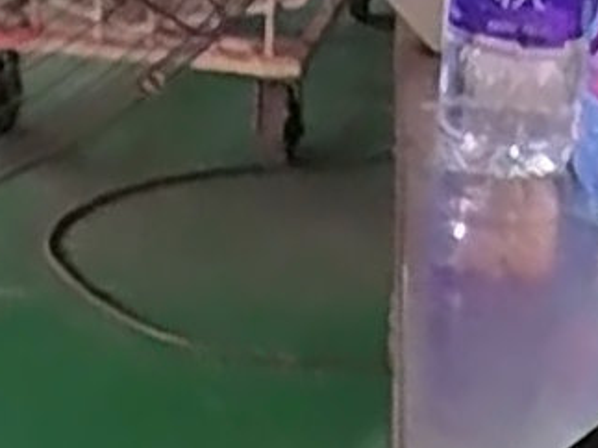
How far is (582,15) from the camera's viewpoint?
0.58 metres

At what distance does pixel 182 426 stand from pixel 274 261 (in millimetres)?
290

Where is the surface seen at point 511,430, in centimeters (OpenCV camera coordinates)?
(10.0, 9.7, 68.0)

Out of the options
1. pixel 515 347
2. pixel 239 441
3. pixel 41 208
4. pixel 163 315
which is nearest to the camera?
pixel 515 347

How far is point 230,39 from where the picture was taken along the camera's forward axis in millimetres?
2292

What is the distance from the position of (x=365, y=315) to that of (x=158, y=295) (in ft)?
1.17

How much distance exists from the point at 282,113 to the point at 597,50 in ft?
5.81

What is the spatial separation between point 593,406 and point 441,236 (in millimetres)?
99

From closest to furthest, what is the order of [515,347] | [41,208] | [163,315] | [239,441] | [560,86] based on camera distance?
1. [560,86]
2. [515,347]
3. [239,441]
4. [163,315]
5. [41,208]

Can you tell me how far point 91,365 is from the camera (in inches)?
77.80

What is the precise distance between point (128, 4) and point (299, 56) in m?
0.30

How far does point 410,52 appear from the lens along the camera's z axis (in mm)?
773

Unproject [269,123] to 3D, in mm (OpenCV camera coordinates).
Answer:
(-48, -163, 2335)

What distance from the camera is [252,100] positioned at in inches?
90.87

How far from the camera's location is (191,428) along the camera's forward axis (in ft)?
6.10

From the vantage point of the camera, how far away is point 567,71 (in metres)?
0.60

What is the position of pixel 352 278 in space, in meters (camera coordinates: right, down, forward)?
(0.071, 0.072, 1.916)

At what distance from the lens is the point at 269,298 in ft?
6.44

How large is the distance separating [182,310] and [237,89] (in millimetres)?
485

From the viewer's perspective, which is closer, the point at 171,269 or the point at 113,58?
the point at 171,269

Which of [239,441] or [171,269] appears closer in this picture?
[239,441]

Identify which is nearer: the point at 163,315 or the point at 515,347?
the point at 515,347

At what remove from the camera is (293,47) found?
2.30 metres
